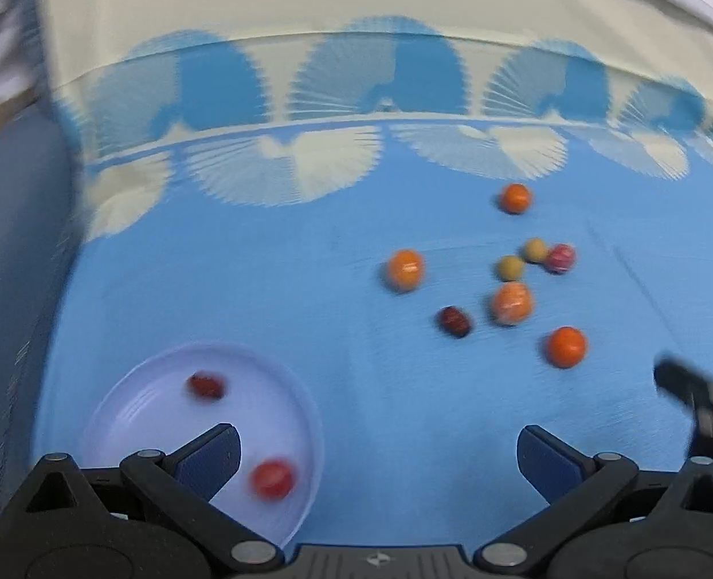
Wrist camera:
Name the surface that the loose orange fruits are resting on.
A blue patterned cloth
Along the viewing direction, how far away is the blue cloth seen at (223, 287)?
About 43 cm.
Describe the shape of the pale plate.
The pale plate is round.
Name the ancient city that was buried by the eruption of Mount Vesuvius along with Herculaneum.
Pompeii was buried along with Herculaneum in AD 79.
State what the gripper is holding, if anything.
Nothing
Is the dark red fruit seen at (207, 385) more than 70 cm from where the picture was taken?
No
